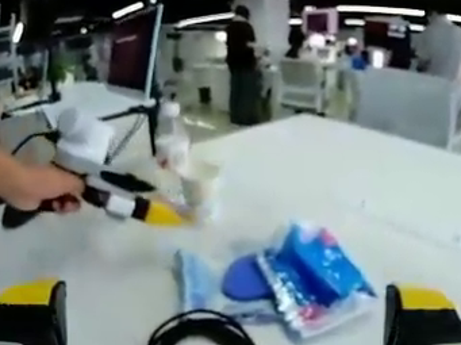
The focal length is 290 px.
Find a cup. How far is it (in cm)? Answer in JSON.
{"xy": [200, 186], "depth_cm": 43.2}
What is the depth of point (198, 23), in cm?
535.4
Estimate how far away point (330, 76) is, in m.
3.377
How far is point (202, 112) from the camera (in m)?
4.526
